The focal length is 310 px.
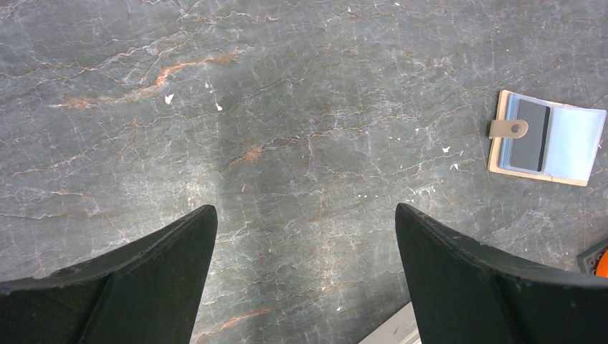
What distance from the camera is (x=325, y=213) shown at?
34.3 cm

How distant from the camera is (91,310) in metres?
0.063

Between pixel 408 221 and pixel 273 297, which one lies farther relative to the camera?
pixel 273 297

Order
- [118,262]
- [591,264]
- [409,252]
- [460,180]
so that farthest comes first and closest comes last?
1. [591,264]
2. [460,180]
3. [409,252]
4. [118,262]

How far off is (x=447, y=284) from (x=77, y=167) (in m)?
0.322

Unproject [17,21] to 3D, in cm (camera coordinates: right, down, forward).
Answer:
(-25.5, -13.2, 26.9)

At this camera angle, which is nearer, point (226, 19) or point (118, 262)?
point (118, 262)

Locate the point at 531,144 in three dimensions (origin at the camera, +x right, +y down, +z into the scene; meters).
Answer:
(0.286, -0.037, 0.395)

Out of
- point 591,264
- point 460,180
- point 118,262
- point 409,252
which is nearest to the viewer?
point 118,262

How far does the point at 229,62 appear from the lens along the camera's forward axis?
31.2cm

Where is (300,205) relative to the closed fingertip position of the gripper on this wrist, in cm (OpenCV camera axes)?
(-0.7, 1.6, 18.7)

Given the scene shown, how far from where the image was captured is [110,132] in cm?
29.0

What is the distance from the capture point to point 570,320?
0.172 feet

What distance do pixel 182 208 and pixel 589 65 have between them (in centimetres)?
55.8

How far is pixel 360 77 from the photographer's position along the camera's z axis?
34.6cm

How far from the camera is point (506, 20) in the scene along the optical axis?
389mm

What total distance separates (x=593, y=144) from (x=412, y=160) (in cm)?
25.0

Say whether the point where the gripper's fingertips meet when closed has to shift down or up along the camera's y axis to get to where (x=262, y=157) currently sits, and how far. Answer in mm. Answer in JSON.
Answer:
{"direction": "up", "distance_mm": 35}

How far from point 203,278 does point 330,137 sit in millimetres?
236

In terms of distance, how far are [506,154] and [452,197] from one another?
89mm

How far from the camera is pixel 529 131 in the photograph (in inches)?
15.51

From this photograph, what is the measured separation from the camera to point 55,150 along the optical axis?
0.280 m

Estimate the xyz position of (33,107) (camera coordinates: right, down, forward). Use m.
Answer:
(-0.247, -0.058, 0.275)

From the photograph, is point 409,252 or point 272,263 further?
point 272,263

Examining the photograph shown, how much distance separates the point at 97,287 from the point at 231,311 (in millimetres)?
288

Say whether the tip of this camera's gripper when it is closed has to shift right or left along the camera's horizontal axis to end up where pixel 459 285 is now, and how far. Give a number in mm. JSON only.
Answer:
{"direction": "right", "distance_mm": 44}

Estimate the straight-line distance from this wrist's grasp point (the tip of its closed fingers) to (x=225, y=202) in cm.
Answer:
18.8
